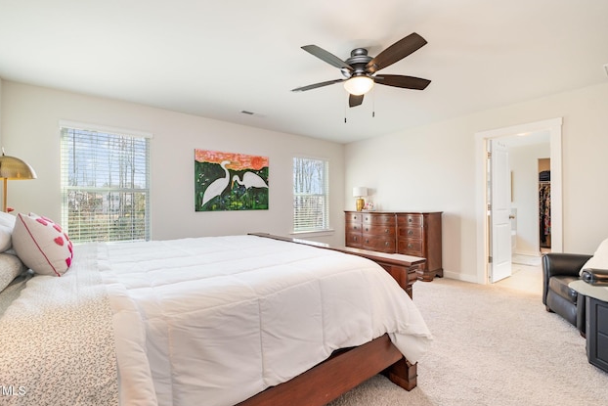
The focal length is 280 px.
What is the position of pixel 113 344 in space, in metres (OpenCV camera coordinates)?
(-0.59, 0.44, 0.87)

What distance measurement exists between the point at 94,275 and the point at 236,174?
3.24m

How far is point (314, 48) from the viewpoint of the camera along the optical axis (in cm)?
191

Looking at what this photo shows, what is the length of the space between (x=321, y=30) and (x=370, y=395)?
256 cm

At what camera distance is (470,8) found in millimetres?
1862

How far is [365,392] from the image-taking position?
175 cm

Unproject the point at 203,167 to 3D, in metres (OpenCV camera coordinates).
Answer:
(-1.53, -0.54, 4.24)

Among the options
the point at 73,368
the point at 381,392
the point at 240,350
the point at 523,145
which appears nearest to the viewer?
the point at 73,368

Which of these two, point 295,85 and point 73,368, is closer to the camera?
point 73,368

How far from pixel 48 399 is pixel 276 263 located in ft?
3.79

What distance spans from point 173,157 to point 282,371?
354 cm

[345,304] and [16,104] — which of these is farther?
[16,104]

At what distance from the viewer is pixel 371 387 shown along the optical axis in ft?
5.92

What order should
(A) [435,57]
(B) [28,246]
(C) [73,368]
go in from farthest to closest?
(A) [435,57] → (B) [28,246] → (C) [73,368]

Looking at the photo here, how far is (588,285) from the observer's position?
1.99 meters

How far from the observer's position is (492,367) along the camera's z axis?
203 cm

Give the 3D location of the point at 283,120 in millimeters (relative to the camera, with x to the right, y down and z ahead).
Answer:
(-317, -1305, 4396)

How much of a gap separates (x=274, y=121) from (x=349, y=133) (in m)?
1.55

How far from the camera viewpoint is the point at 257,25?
208cm

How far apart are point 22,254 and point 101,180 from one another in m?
2.42

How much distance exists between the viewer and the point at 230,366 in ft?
3.75

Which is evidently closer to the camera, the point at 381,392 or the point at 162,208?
the point at 381,392

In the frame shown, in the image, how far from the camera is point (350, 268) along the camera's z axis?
1687 millimetres
